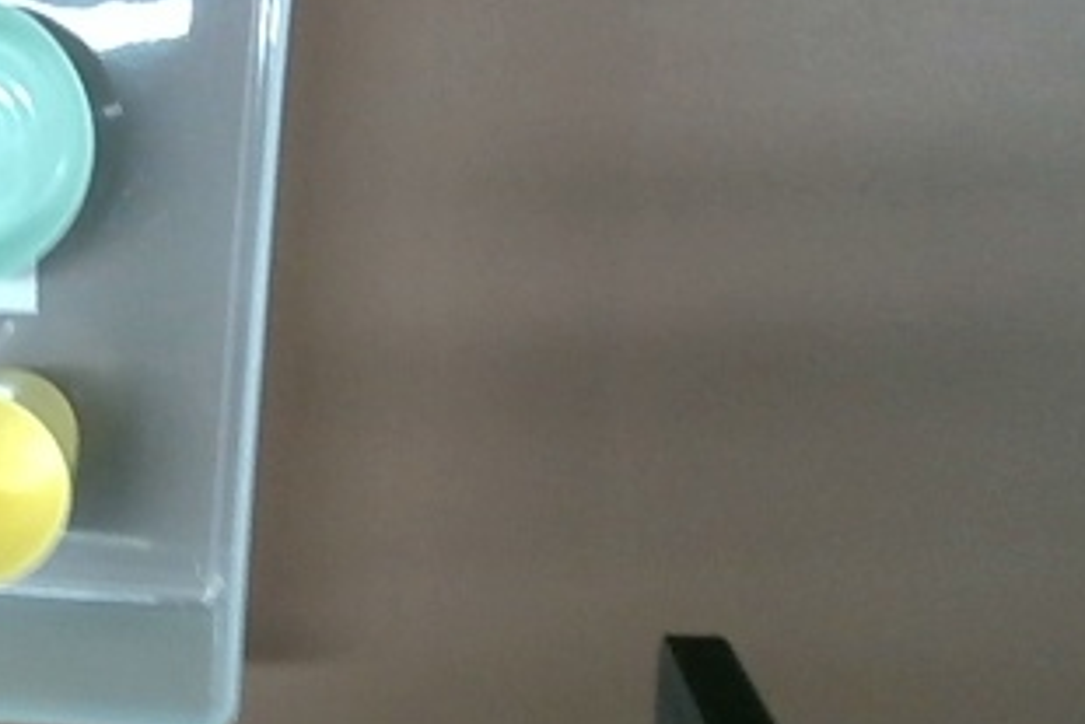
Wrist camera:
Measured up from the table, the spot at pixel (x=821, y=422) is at 0.0 inches.
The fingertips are 16.6 inches off the table.
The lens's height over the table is 22.9 inches.
